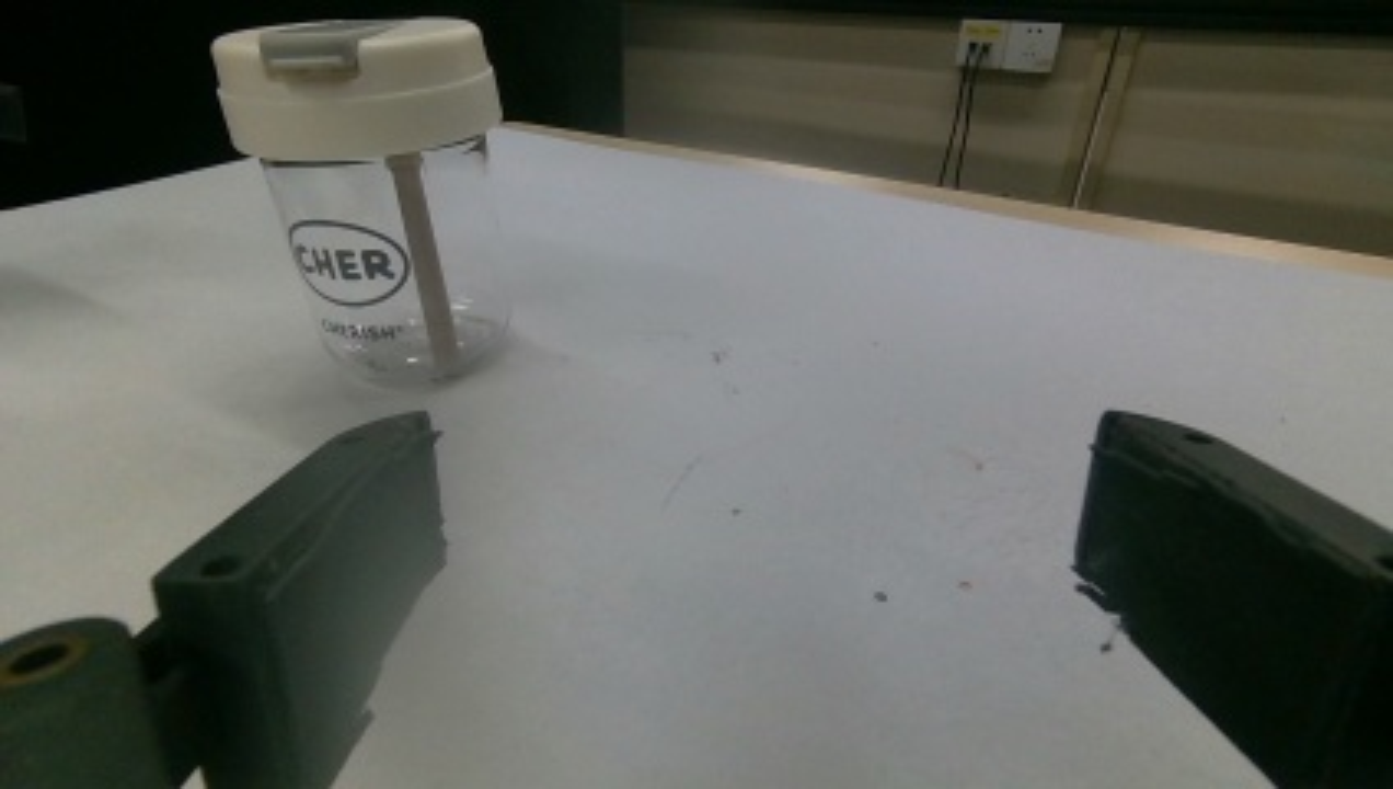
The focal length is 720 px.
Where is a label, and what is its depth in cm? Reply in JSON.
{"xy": [349, 261], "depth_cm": 22.7}
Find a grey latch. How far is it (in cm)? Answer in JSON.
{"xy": [310, 47], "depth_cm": 19.2}
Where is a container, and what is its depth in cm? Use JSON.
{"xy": [359, 100], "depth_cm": 20.0}
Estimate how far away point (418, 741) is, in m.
0.14
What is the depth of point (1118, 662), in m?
0.16
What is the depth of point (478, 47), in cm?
22.2
